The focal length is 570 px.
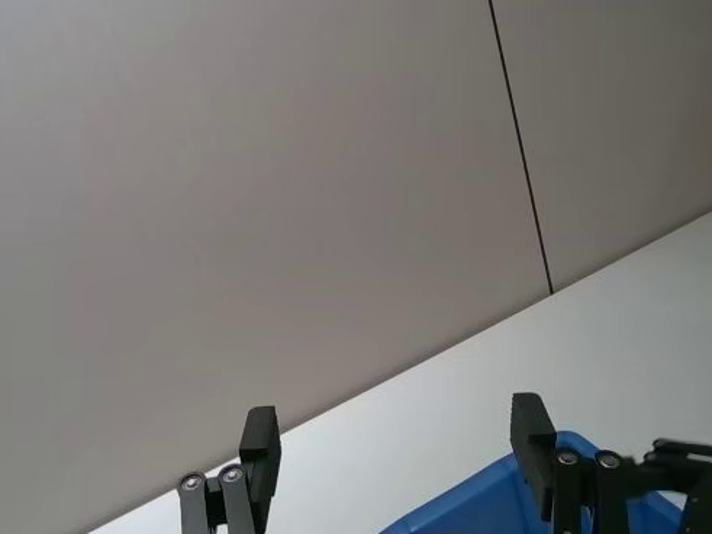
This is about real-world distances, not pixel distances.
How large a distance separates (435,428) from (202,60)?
1.253 feet

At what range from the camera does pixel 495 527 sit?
35.9 centimetres

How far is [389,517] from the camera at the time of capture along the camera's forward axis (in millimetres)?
447

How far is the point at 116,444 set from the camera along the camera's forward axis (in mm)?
522

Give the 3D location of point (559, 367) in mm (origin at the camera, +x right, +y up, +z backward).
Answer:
(194, -96, -550)

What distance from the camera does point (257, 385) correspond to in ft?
1.84

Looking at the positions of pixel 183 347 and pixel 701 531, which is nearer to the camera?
pixel 701 531

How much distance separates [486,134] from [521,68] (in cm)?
8.1

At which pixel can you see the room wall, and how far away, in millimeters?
[187, 106], 482 millimeters

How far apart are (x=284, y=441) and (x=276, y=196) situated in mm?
234

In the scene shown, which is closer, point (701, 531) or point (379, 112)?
point (701, 531)

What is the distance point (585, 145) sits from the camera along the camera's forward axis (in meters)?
0.65

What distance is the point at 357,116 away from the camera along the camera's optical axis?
0.54 metres

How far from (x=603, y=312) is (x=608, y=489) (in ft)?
1.65

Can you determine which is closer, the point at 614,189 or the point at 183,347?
the point at 183,347

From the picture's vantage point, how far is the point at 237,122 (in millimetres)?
500

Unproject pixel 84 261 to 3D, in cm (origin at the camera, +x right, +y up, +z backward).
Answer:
(-22.6, 0.5, -47.9)

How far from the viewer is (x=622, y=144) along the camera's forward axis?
67.0 centimetres
